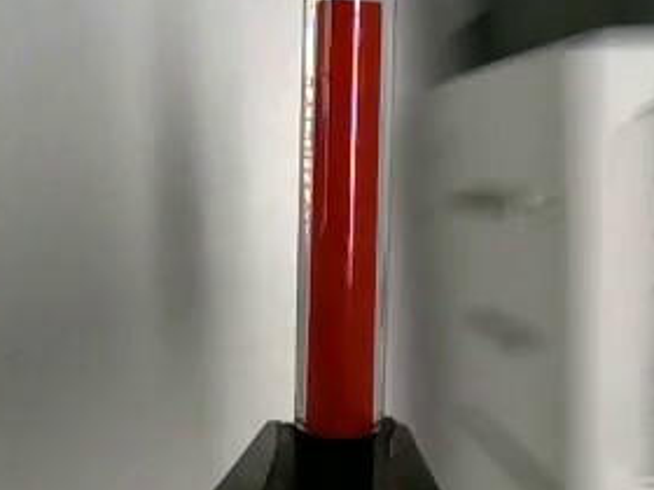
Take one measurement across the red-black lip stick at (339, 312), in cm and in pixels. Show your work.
Physical size ~ 1.3 cm
Edge pixels: (299, 312), (383, 314)
Apparent size = sqrt((383 - 299)**2 + (314 - 312)**2) = 84 px
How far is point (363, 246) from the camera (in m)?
0.139
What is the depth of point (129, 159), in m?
0.283
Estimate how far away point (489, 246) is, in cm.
22.9
